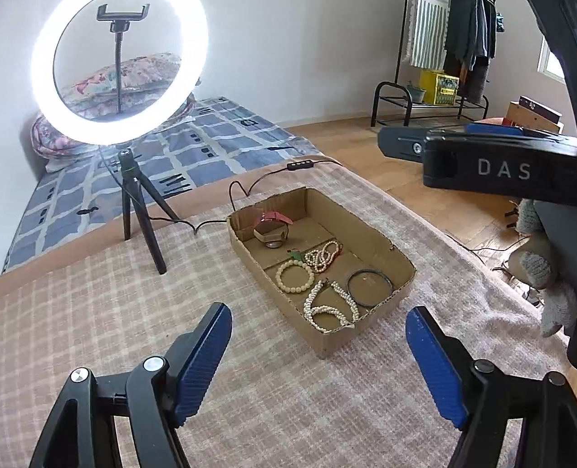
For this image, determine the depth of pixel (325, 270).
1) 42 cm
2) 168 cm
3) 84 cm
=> 1
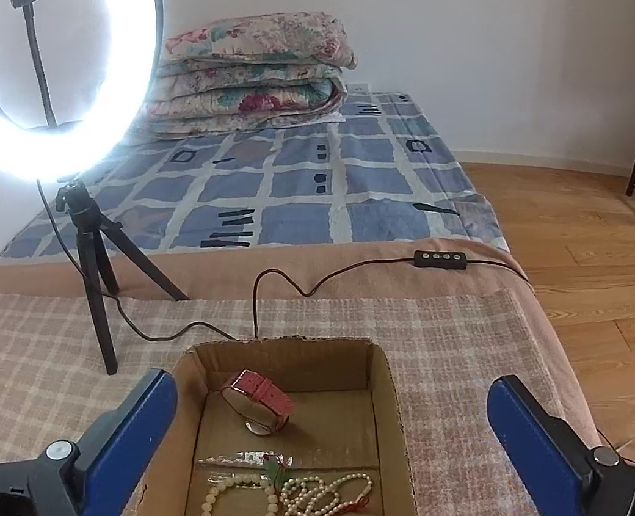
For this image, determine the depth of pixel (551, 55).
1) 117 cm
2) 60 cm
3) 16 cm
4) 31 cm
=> 1
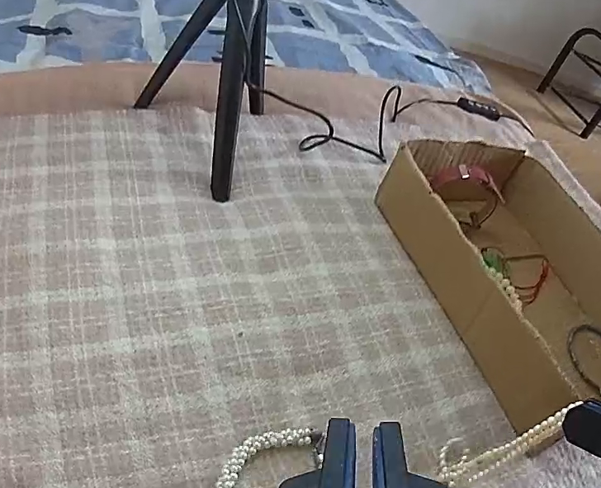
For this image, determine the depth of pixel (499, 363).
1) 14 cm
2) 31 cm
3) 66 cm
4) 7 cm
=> 2
